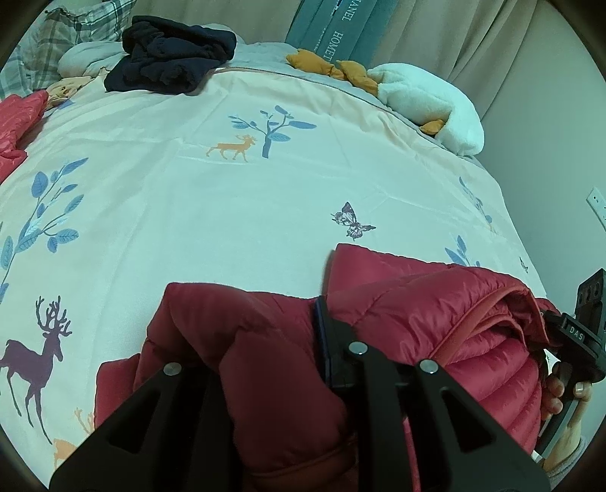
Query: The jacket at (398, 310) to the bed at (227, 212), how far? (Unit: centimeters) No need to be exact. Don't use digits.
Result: eighteen centimetres
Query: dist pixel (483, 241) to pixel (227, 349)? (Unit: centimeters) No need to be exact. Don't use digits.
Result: fifty-three centimetres
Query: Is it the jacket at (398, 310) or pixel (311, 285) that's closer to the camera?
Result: the jacket at (398, 310)
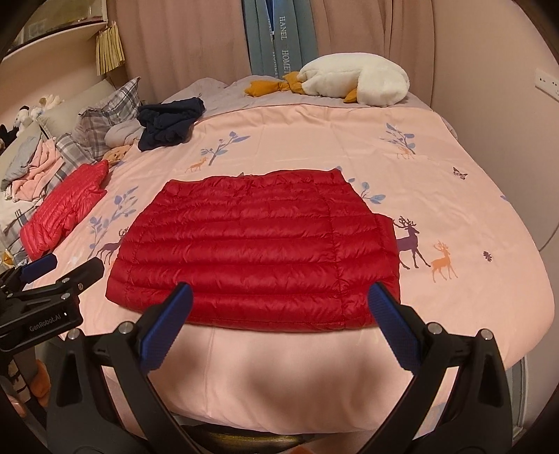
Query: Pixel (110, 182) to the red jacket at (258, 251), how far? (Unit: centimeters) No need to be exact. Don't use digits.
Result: seventy-six centimetres
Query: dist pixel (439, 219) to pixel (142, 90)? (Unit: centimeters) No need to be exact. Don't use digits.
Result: one hundred ninety-eight centimetres
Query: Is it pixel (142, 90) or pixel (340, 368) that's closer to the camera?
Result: pixel (340, 368)
